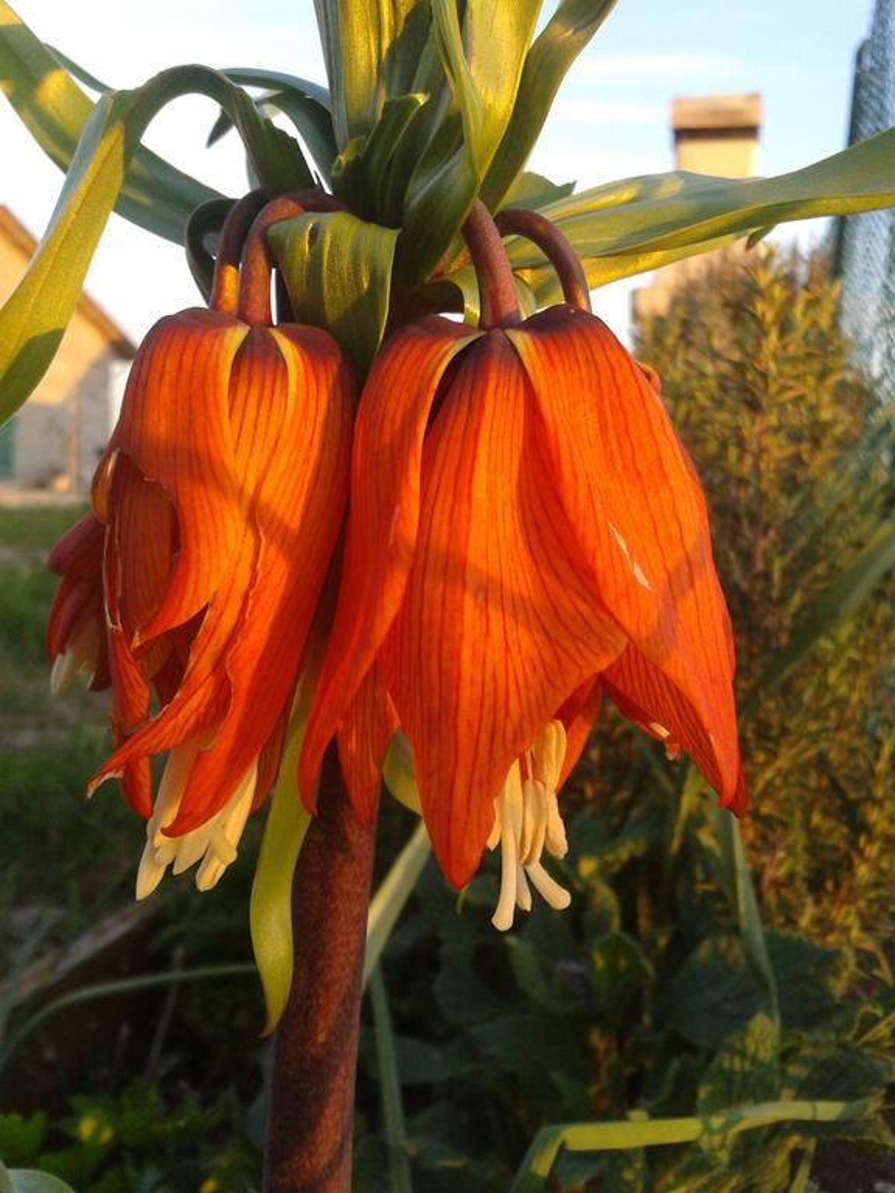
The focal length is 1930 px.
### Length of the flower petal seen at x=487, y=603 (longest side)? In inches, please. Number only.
2.1

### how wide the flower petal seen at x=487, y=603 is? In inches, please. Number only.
0.8

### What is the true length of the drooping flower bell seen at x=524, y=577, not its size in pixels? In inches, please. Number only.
2.6

